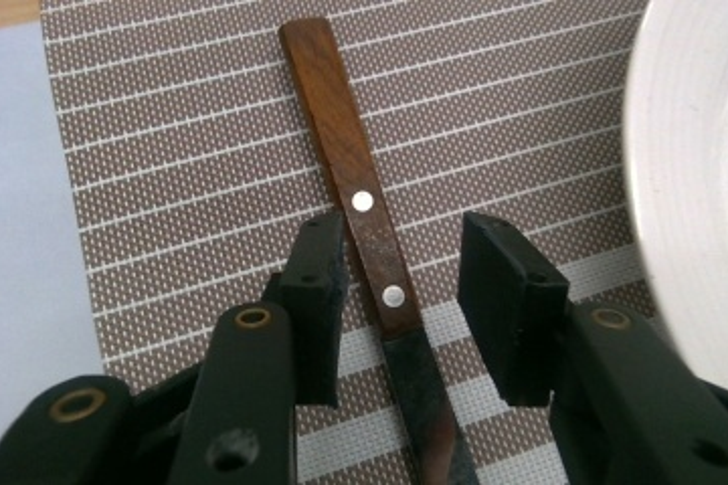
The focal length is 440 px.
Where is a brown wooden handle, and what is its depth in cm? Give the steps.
Location: (308, 43)
Opposite edges: (328, 184), (374, 169)
Apparent size = sqrt((374 - 328)^2 + (184 - 169)^2) = 48 px
Actual size ≈ 1.4 cm
Distance from the camera = focal length * actual size / apparent size = 440 * 1.4 / 48 = 12.8 cm
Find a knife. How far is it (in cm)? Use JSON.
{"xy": [437, 441], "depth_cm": 11.5}
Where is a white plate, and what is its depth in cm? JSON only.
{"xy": [704, 124], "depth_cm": 11.5}
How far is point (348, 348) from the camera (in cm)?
12.4
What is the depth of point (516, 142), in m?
0.141
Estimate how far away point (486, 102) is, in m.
0.144
